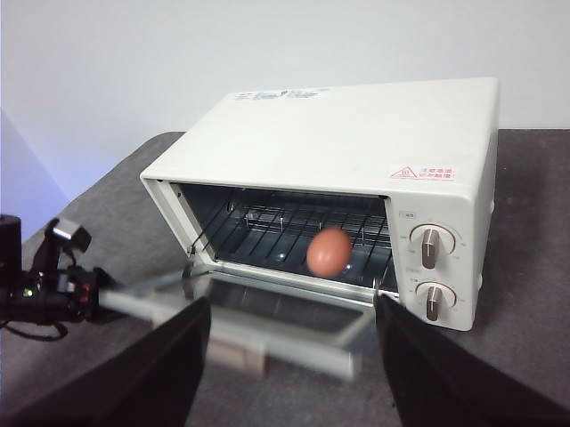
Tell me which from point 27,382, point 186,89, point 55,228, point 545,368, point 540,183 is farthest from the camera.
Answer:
point 186,89

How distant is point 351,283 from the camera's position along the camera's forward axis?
17.80 inches

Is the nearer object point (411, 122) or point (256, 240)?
point (411, 122)

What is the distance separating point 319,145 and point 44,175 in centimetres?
123.3

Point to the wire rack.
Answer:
[294, 229]

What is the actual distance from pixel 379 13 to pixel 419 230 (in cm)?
45.8

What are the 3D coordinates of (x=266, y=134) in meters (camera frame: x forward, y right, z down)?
(0.465, -0.029, -0.090)

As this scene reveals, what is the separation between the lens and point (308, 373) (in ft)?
1.46

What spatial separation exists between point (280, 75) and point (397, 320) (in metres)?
0.76

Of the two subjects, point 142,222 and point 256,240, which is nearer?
point 256,240

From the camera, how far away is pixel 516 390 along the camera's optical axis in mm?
72

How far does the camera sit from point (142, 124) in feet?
3.39

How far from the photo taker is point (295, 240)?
593mm

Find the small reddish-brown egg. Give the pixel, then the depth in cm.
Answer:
(329,252), 44.0 cm

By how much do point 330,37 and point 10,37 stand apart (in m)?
0.83

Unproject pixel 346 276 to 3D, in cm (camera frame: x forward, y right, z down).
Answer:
(45.8, 6.3, 7.3)

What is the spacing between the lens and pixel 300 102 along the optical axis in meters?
0.51

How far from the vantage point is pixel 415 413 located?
0.304ft

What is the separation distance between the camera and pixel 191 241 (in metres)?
0.55
